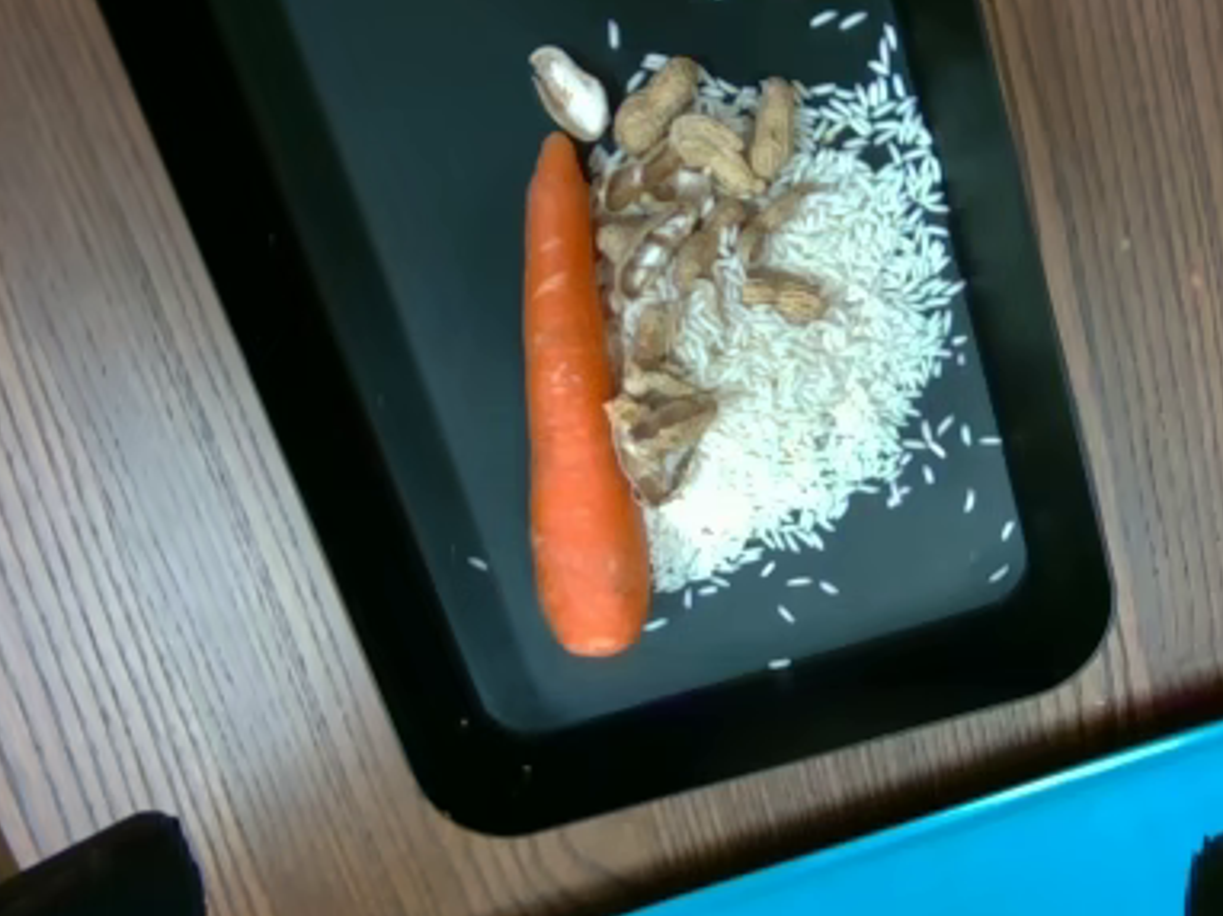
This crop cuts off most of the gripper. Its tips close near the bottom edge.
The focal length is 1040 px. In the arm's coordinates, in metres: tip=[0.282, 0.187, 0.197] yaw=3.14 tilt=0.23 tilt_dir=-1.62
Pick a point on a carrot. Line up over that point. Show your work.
Carrot: pixel (587, 536)
Going straight down, the gripper lands at: (687, 482)
Offset right in the picture ≈ -0.026 m
Offset up in the picture ≈ -0.013 m
Picture right, in the arm's axes = (cos(yaw), sin(yaw)) = (cos(3.14), sin(3.14)) = (-1.000, 0.002)
Picture up, in the arm's axes = (-sin(yaw), cos(yaw)) = (-0.002, -1.000)
Move = offset right × picture right + offset up × picture up = -0.026 × (-1.000, 0.002) + (-0.013) × (-0.002, -1.000) = (0.026, 0.013) m
Goal = tip + move = (0.282, 0.187) + (0.026, 0.013) = (0.308, 0.200) m
Distance to move = √(0.026² + 0.013²) = 0.029 m
Lined up before the move (within 0.02 m)? 0.029 ≥ 0.02, so no
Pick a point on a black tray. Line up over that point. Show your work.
Black tray: pixel (324, 43)
Going straight down, the gripper lands at: (687, 482)
Offset right in the picture ≈ -0.094 m
Offset up in the picture ≈ 0.111 m
Picture right, in the arm's axes = (cos(yaw), sin(yaw)) = (cos(3.14), sin(3.14)) = (-1.000, 0.002)
Picture up, in the arm's axes = (-sin(yaw), cos(yaw)) = (-0.002, -1.000)
Move = offset right × picture right + offset up × picture up = -0.094 × (-1.000, 0.002) + 0.111 × (-0.002, -1.000) = (0.094, -0.111) m
Goal = tip + move = (0.282, 0.187) + (0.094, -0.111) = (0.376, 0.076) m
Distance to move = √(0.094² + (-0.111)²) = 0.145 m
Lined up before the move (within 0.02 m)? 0.145 ≥ 0.02, so no
